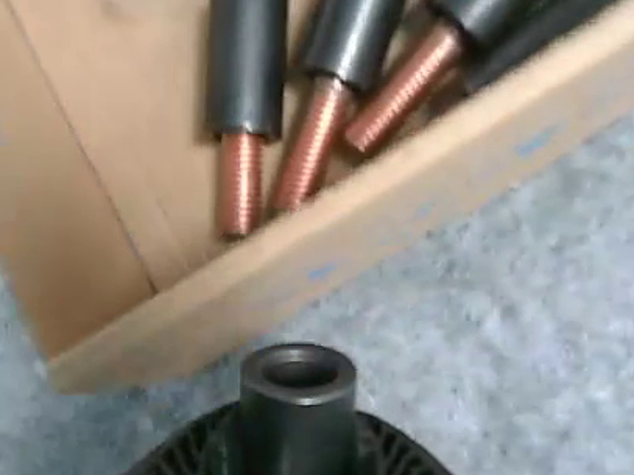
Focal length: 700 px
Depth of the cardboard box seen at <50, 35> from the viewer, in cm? 18.3 cm
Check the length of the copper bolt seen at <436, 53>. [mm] 31 mm
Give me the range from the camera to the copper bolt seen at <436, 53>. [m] 0.143 m
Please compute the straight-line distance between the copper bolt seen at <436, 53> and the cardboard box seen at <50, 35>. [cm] 10.4 cm
